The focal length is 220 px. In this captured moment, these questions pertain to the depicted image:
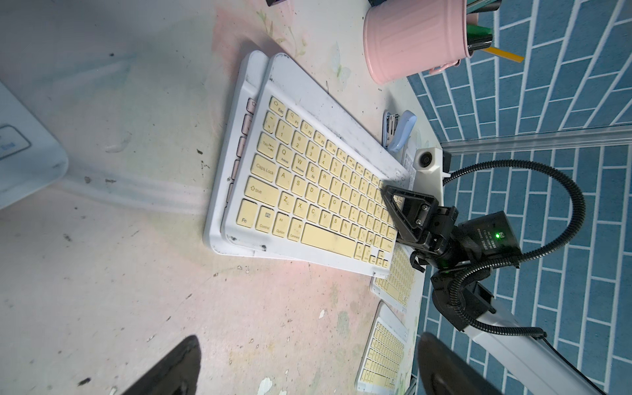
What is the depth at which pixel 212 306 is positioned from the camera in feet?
0.569

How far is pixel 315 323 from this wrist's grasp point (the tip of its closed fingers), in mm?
199

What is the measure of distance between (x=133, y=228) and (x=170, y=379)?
0.316 ft

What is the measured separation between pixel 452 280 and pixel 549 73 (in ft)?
1.387

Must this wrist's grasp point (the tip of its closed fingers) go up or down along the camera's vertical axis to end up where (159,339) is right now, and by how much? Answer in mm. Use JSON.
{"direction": "down", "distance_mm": 30}

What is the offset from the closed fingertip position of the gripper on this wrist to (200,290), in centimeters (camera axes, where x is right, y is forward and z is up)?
(-8.1, 7.0, -0.5)

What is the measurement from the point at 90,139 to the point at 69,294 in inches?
2.99

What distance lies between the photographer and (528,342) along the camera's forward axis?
0.937ft

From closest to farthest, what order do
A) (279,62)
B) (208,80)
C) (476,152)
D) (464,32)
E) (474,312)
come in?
1. (208,80)
2. (279,62)
3. (464,32)
4. (474,312)
5. (476,152)

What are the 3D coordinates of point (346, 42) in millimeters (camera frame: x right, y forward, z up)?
(45, 271, 193)

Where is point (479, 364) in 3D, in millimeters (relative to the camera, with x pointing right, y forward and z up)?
(485, 624, -408)

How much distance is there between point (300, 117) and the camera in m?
0.201

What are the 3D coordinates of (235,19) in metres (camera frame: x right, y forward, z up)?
(-0.055, 0.164, 0.133)

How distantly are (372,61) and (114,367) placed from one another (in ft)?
1.274

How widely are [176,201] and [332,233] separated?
0.505ft

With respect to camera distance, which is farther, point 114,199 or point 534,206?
point 534,206

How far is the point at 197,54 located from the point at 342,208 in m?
0.183

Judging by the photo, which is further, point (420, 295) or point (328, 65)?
point (420, 295)

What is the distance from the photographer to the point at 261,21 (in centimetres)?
18.1

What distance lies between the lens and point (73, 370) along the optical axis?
4.64 inches

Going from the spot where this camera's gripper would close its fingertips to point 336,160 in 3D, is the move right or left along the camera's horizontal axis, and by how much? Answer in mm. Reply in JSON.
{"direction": "right", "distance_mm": 29}

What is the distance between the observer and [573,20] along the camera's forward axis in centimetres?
31.7

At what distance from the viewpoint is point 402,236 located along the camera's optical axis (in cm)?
30.3

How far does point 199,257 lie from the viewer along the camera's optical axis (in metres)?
0.162

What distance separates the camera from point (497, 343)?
300 mm

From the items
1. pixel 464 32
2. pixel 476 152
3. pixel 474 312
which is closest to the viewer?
pixel 464 32

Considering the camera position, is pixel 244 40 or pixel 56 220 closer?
pixel 56 220
